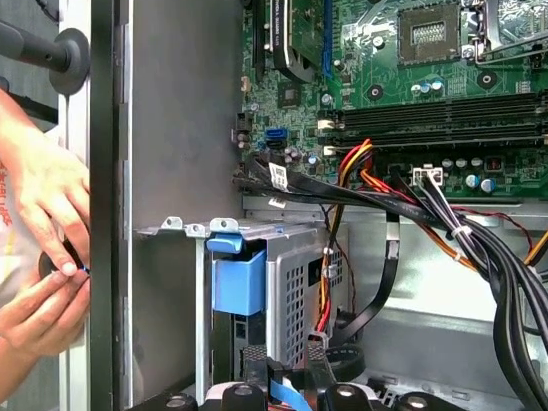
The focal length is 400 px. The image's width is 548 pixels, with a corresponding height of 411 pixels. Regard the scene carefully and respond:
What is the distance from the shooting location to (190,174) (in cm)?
29.5

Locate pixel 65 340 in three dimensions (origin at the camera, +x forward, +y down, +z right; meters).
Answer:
(0.444, 0.155, -0.238)

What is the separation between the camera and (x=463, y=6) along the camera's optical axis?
0.896 ft

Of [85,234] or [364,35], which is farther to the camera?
[85,234]

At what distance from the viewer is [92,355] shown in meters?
0.223

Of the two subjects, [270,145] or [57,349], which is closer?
[270,145]

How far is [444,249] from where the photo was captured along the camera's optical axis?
0.278 meters

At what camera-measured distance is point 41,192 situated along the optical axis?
42.6cm

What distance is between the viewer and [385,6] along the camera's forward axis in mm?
298

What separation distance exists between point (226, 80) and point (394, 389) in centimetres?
28.3

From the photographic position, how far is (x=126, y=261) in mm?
217

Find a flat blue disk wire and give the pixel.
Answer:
(290, 403)

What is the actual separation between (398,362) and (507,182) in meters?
0.158

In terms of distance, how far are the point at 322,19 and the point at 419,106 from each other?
10.0 centimetres

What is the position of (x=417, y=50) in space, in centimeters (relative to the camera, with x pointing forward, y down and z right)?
(28.9, -11.3, 10.4)

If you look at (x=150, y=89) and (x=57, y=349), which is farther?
(x=57, y=349)

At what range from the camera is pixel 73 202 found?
1.419ft

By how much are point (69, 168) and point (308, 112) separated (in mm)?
297

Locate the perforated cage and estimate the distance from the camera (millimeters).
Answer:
(300, 282), 239 millimeters
